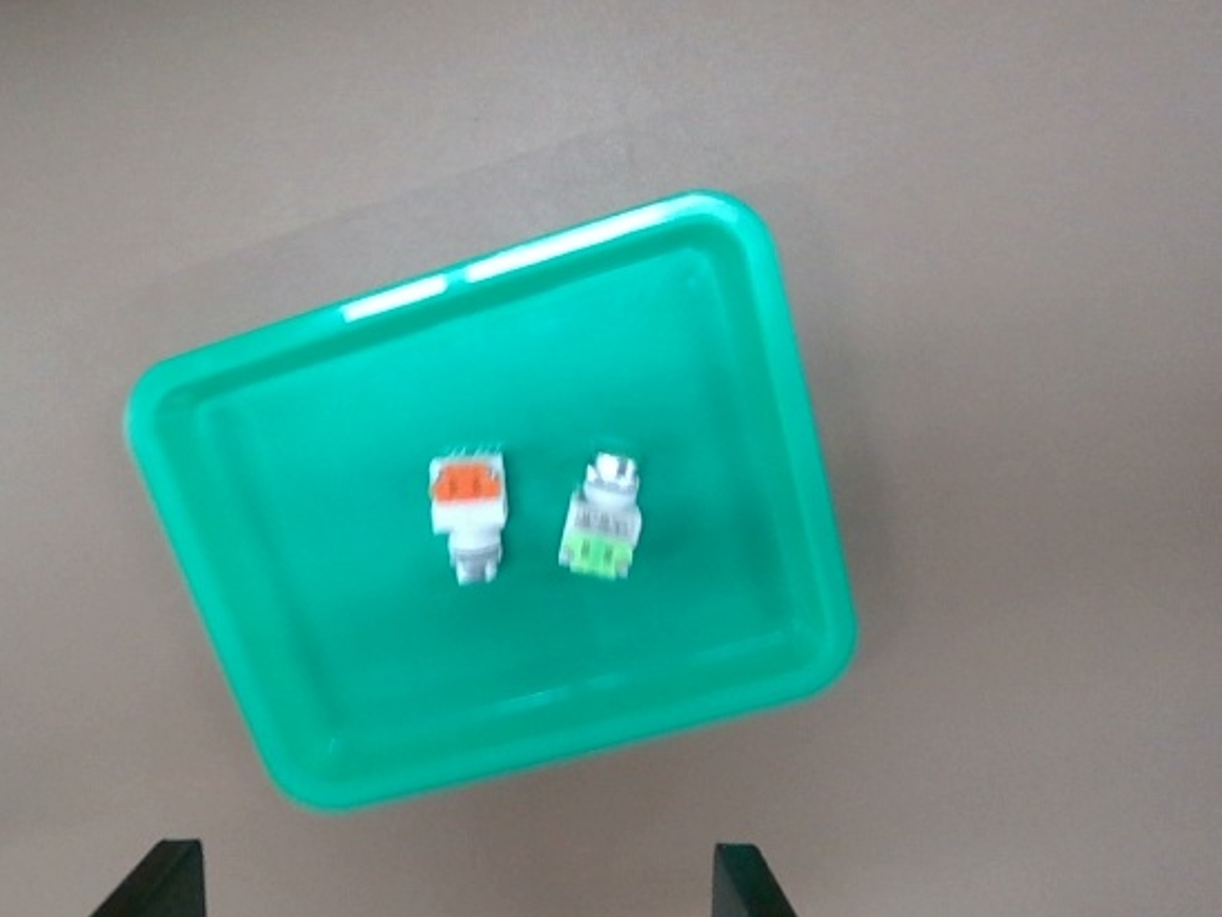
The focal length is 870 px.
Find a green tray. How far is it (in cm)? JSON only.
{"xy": [631, 332], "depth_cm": 43.6}
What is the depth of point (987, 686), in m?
0.476
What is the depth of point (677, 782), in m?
0.501
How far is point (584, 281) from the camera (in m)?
0.431
